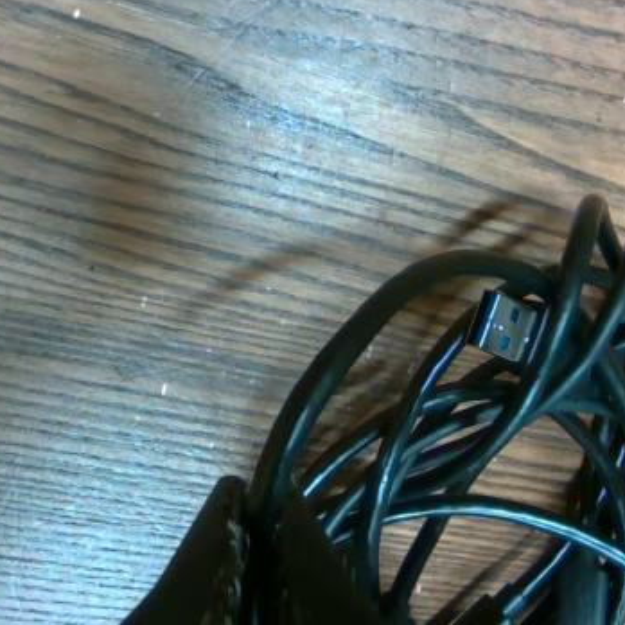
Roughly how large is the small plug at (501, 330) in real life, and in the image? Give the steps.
Real span ≈ 1.2 cm
Endpoints: (491, 352), (516, 301)
Span in the image = √((516 - 491)² + (352 - 301)²) = 57 px
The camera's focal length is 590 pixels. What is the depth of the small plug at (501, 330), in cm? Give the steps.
Depth = focal length · real span / span in the image = 590 · 1.2 / 57 = 12.4 cm
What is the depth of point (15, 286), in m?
0.135
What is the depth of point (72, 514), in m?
0.150
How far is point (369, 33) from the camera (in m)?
0.135
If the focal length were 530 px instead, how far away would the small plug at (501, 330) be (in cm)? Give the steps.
Depth = focal length · real span / span in the image = 530 · 1.2 / 57 = 11.2 cm
